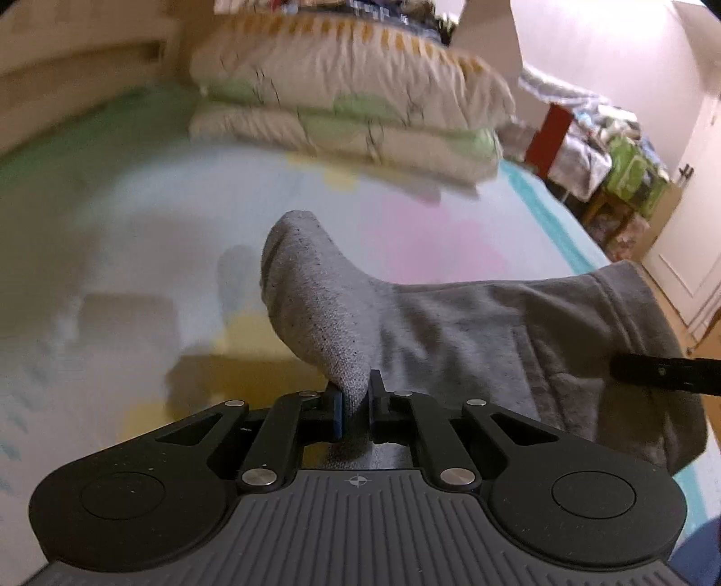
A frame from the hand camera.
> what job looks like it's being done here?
handling laundry on a bed
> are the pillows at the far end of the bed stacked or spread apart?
they're stacked on top of each other.
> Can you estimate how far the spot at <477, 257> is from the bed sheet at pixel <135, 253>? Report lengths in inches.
16.4 inches
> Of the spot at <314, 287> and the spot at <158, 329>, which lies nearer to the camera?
The spot at <314, 287>
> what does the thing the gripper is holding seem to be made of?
it looks like soft, heathered knit fabric.
